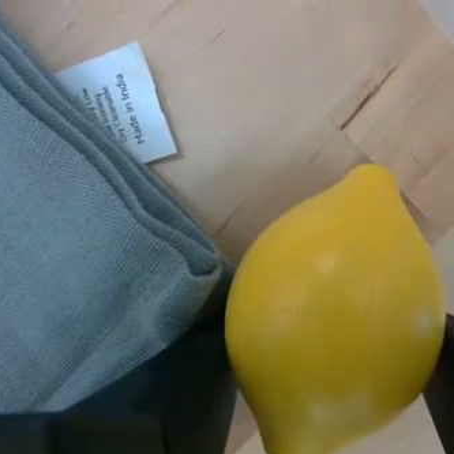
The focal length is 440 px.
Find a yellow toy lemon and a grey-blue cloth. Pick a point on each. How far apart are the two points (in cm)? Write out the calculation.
Yellow toy lemon: pixel (336, 315), depth ≈ 7.4 cm
Grey-blue cloth: pixel (36, 267), depth ≈ 8.8 cm
Difference in the image plane ≈ 5.9 cm
Depth difference = 8.8 − 7.4 = 1.4 cm
Total distance = √(difference in the image plane² + depth difference²) = √(5.9² + 1.4²) = 6.1 cm
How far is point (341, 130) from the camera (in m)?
0.11
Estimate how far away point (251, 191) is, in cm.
10.7
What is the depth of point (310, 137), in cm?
10.7
